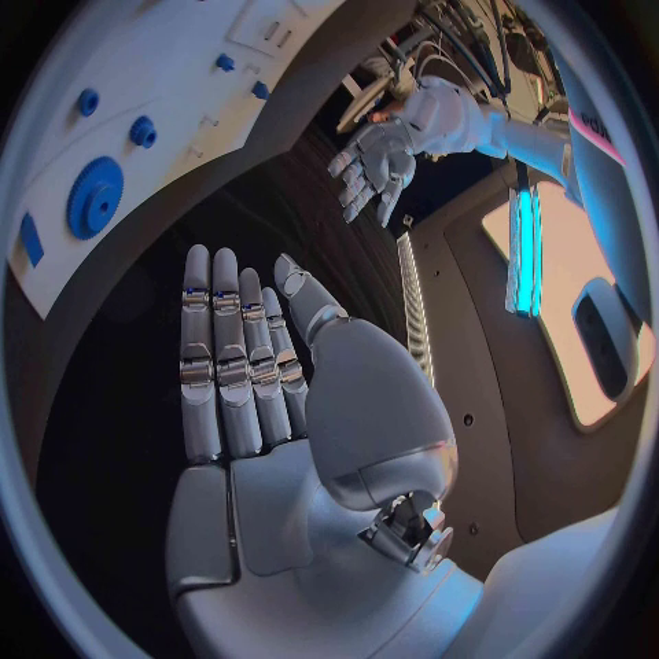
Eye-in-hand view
**Depth-wise, which is further back, the spot at pixel x=408, y=235 or the spot at pixel x=451, y=304?**
spot at pixel x=408, y=235

**Depth-wise, which is further back, the spot at pixel x=179, y=202 or the spot at pixel x=479, y=236?**
spot at pixel x=479, y=236

**Depth-wise, which is further back, the spot at pixel x=192, y=154 or the spot at pixel x=420, y=328?**
spot at pixel x=420, y=328

**What is the distance between the camera and the spot at pixel x=398, y=221? (in meters) Round it. Leave out the unit.**
2.4

**How far apart are the spot at pixel x=179, y=202 and the spot at pixel x=479, y=236 in real space, point to point? (in meters) Round it. Leave out the unit.**
2.5

